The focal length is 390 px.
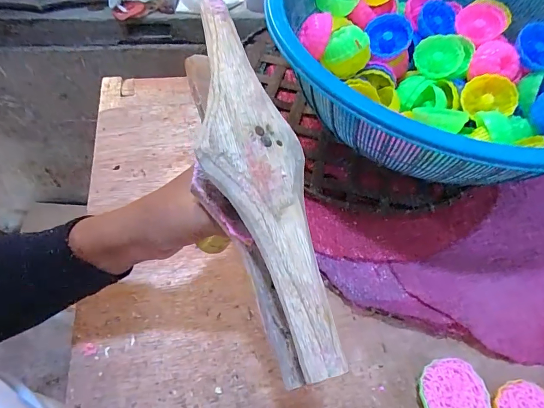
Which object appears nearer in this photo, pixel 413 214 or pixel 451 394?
pixel 451 394

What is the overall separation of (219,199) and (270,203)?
2.15 inches

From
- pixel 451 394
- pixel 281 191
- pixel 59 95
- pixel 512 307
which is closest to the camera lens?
pixel 281 191

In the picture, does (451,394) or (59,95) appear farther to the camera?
(59,95)

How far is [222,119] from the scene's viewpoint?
24.0cm

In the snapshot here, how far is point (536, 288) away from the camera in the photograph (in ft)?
1.465

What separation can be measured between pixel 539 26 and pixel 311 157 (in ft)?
1.064

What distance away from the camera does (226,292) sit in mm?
421

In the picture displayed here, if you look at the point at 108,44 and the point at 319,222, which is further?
the point at 108,44

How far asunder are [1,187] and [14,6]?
575 mm

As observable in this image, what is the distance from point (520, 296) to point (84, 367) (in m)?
0.459

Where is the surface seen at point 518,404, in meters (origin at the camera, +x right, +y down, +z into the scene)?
(0.221, 0.179, 0.362)

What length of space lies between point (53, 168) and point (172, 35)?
566 millimetres

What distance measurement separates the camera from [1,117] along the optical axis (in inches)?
36.80

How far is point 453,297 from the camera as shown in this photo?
423 mm

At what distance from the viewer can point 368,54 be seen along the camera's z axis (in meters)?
0.483

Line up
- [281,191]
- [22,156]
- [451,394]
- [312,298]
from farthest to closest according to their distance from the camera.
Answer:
1. [22,156]
2. [451,394]
3. [281,191]
4. [312,298]

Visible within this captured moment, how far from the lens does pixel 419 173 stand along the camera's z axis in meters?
0.412

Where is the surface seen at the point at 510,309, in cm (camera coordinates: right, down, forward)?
(25.6, 11.3, 43.0)

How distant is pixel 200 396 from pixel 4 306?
19.4 cm

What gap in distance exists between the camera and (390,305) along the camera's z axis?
41.6 cm

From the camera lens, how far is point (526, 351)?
1.362ft

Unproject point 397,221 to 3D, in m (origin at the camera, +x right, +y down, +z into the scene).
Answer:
(0.148, 0.021, 0.465)
